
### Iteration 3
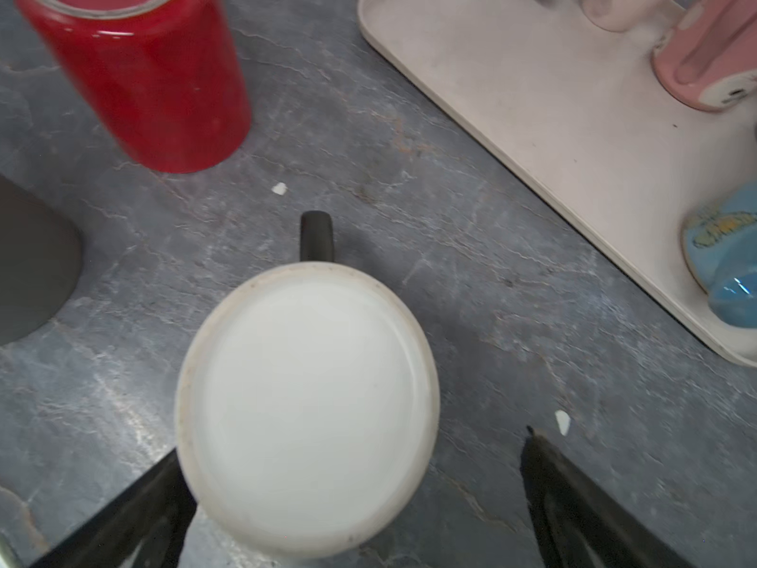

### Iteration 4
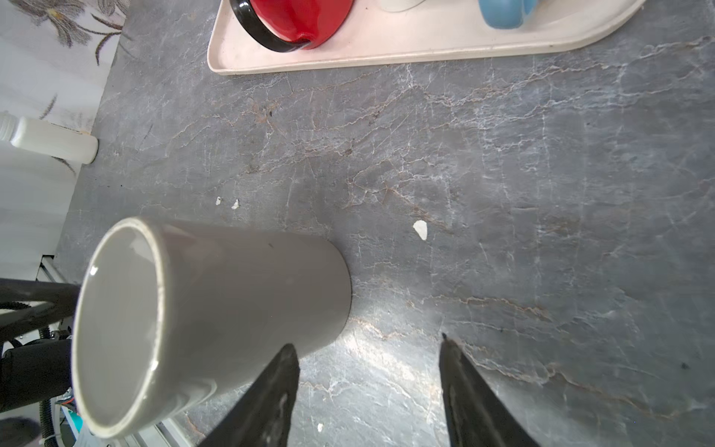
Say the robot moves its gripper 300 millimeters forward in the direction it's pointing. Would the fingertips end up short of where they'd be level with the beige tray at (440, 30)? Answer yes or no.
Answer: no
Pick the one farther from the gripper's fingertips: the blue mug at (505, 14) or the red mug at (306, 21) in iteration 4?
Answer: the red mug
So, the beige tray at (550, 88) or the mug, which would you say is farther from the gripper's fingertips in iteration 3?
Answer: the beige tray
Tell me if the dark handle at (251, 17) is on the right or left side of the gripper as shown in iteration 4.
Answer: left
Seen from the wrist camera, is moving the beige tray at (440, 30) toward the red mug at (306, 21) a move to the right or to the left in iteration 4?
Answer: left
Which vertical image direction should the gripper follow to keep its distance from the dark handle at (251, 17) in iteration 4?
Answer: down
